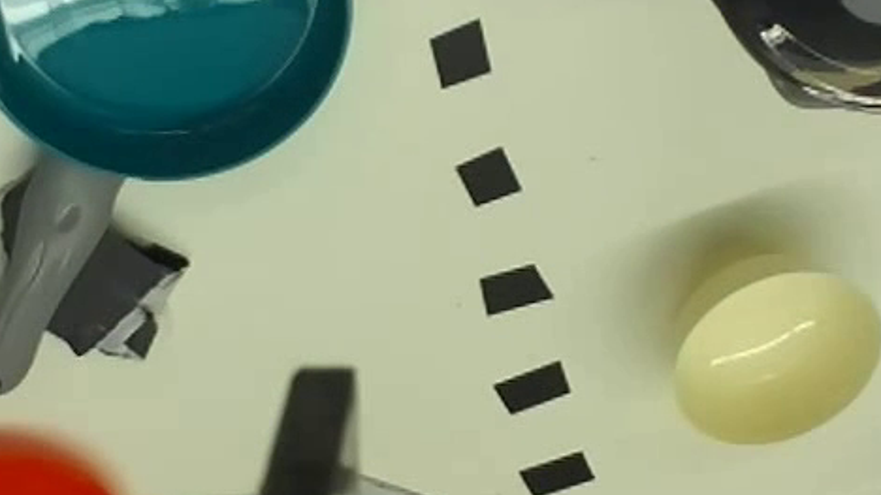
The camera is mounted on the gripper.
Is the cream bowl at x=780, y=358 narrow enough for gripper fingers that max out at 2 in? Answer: Nope
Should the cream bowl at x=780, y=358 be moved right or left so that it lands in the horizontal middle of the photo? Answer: Left
